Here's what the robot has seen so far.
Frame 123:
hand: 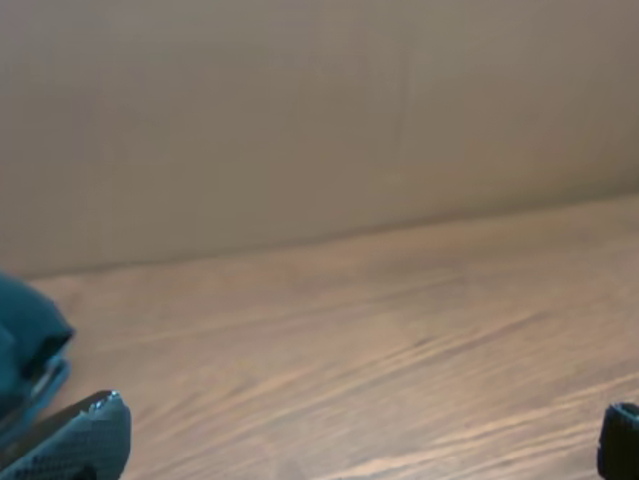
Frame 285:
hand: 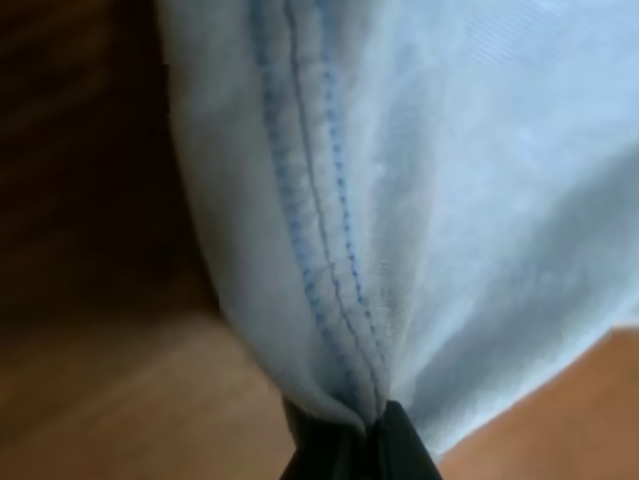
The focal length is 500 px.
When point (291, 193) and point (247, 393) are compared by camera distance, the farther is point (247, 393).
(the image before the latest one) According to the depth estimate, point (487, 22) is 64 cm from the camera.
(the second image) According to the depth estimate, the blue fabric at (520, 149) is 10 cm from the camera.
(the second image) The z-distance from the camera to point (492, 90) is 9 cm.
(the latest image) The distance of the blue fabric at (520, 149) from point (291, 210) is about 5 cm.
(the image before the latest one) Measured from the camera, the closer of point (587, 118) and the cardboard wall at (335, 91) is the cardboard wall at (335, 91).
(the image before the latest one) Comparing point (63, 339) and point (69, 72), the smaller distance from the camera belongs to point (63, 339).
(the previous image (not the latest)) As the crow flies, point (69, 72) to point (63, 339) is 29 cm.
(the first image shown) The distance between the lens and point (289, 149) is 64 cm.
